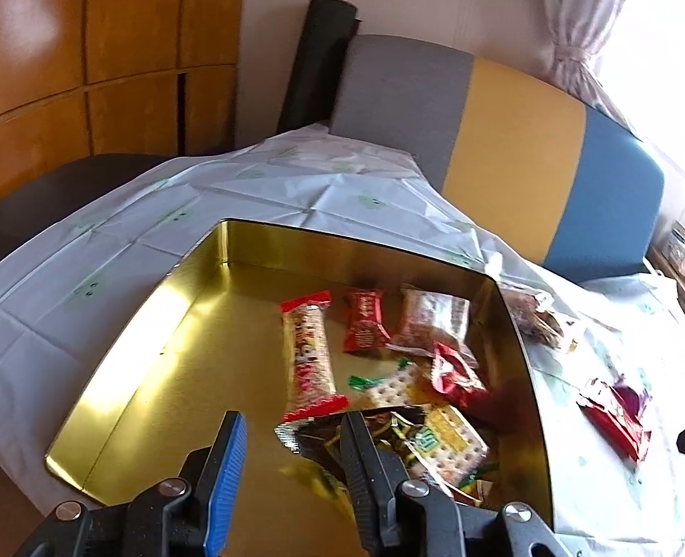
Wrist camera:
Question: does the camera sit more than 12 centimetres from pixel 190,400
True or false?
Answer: true

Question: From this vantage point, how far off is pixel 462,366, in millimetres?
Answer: It's 243 millimetres away.

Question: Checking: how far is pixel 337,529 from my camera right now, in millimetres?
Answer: Depth: 166 millimetres.

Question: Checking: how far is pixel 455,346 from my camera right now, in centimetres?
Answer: Estimated at 27.0 centimetres.

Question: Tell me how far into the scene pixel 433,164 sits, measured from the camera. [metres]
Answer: I'd say 0.989 metres.

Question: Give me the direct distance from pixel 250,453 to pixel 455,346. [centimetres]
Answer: It comes to 17.4 centimetres.

